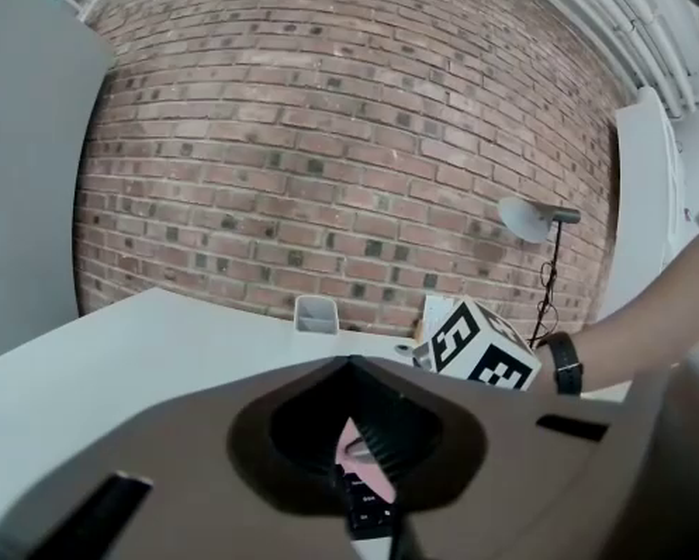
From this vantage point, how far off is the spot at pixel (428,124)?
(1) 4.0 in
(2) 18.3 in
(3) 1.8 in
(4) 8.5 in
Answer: 2
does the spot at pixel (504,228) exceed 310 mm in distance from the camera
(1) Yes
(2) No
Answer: 1
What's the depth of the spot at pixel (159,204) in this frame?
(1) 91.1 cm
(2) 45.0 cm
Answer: 2
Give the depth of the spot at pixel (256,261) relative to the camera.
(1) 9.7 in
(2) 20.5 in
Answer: 2
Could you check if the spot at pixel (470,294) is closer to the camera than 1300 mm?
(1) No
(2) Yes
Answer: 2
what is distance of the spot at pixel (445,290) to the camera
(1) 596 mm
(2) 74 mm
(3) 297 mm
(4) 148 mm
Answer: 1
